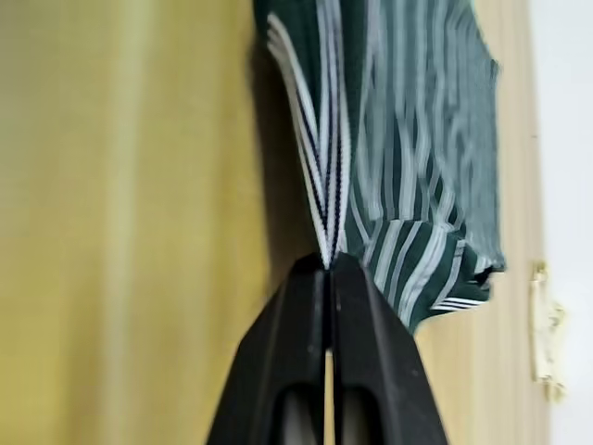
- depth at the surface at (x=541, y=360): 543 millimeters.
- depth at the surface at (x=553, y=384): 585 millimeters.
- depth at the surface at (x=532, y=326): 522 millimeters.
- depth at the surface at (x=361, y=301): 66 millimeters.
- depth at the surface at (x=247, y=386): 57 millimeters.
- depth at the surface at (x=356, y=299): 67 millimeters.
